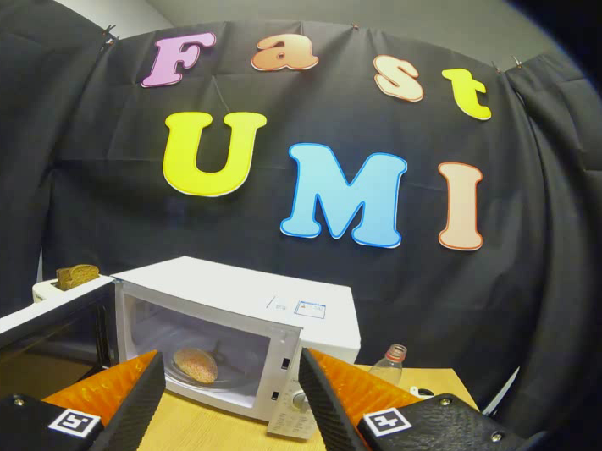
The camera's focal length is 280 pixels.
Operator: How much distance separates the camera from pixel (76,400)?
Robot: Estimated at 57 mm.
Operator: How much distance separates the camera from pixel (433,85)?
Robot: Estimated at 829 mm.
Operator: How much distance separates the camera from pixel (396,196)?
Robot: Estimated at 802 mm.
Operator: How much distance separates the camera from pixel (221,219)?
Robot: Estimated at 810 mm.
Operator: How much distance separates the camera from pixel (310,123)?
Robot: Estimated at 831 mm.
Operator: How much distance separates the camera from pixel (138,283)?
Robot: Estimated at 381 mm.
